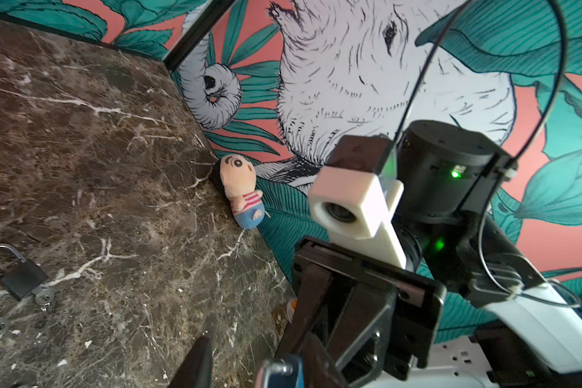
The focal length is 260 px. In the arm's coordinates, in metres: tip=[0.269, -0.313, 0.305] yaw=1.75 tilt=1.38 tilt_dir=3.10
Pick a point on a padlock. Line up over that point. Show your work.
Padlock: at (26, 276)
Going straight down, the gripper lands: below the image
Offset right in the image ≈ -0.052 m
Offset up in the image ≈ 0.119 m
Image right, in the arm's axes = (cos(yaw), sin(yaw)) = (cos(1.75), sin(1.75)) = (-0.178, 0.984)
Image up, in the arm's axes = (-sin(yaw), cos(yaw)) = (-0.984, -0.178)
Move = offset right × image right + offset up × image up = -0.052 × (-0.178, 0.984) + 0.119 × (-0.984, -0.178) = (-0.108, -0.072) m
New position = tip + move = (0.269, -0.313) + (-0.108, -0.072) = (0.161, -0.385) m
Distance to move = √((-0.108)² + (-0.072)²) = 0.130 m
Lined up to begin with (within 0.02 m)? 0.130 ≥ 0.02, so no
